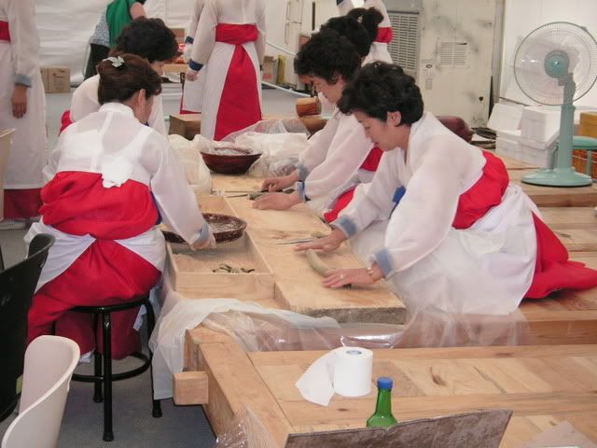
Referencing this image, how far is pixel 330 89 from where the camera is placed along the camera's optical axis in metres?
3.75

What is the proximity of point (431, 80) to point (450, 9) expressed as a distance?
614 millimetres

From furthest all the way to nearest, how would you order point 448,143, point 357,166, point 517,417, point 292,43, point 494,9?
point 292,43
point 494,9
point 357,166
point 448,143
point 517,417

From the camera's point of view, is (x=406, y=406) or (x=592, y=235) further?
(x=592, y=235)

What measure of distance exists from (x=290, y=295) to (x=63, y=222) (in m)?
0.75

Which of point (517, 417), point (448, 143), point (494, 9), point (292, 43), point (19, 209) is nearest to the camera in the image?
point (517, 417)

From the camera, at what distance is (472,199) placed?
312cm

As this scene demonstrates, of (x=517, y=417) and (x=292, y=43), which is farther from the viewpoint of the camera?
(x=292, y=43)

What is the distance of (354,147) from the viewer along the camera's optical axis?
3.83 meters

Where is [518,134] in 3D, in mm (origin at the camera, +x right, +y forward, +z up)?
(1342, 5938, 544)

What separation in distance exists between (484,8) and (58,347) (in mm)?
7258

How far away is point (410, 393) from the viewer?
2.43 m

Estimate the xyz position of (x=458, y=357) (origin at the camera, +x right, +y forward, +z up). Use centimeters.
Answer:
(45, 272, -37)

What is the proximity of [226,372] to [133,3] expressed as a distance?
4.57m

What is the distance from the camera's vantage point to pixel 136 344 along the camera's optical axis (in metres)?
3.41

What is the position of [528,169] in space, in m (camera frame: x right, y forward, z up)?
(1.33, 5.63, 0.32)

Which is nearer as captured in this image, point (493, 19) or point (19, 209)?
point (19, 209)

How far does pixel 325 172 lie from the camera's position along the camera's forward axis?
385cm

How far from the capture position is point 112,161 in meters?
3.03

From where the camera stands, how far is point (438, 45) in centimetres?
834

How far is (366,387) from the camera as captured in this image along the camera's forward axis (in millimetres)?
2344

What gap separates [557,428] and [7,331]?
1199 mm

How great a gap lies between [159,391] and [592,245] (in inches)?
76.2
